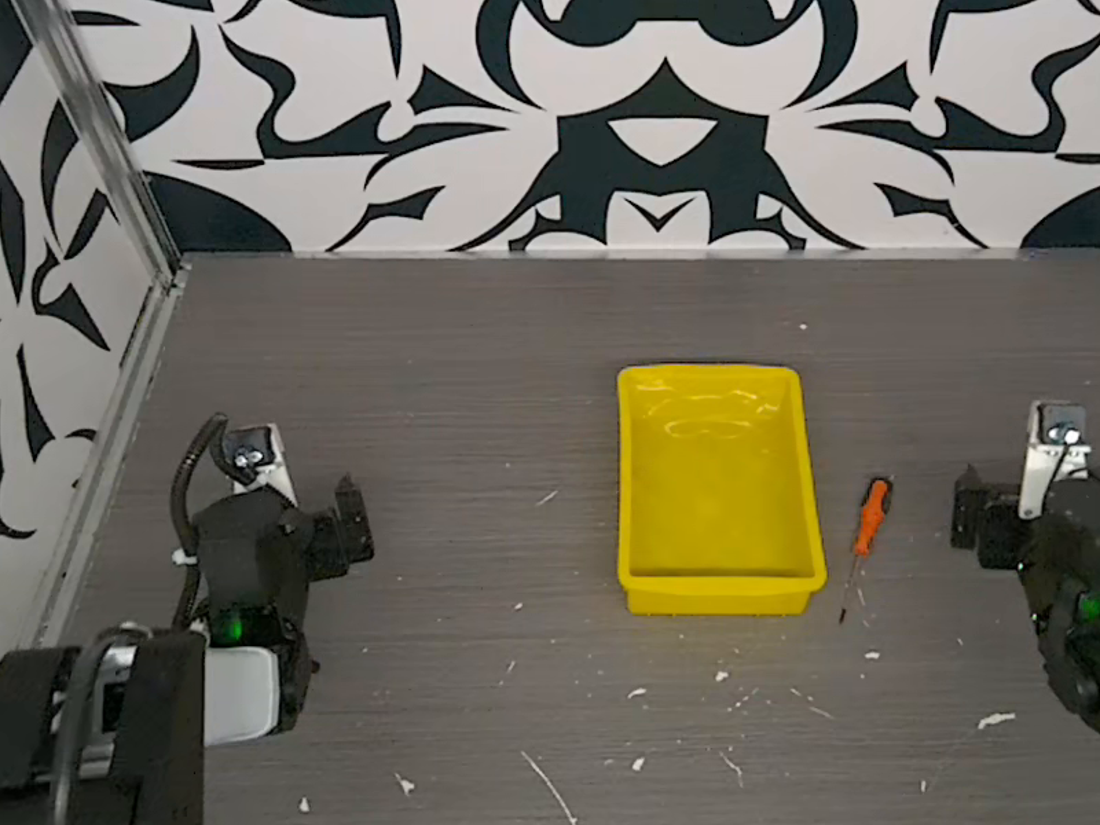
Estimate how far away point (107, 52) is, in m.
1.064
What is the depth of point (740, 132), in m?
1.156
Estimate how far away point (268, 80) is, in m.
1.098
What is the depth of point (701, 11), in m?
1.043
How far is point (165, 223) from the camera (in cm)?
124.0
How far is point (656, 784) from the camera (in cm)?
85.7
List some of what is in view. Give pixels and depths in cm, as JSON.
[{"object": "orange handled screwdriver", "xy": [875, 502], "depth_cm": 100.1}, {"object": "yellow plastic bin", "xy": [715, 484], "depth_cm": 104.5}]
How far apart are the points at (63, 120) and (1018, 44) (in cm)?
98.9
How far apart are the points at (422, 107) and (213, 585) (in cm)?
59.5
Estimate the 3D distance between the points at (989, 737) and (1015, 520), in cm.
20.4
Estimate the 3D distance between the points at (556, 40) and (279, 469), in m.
0.519
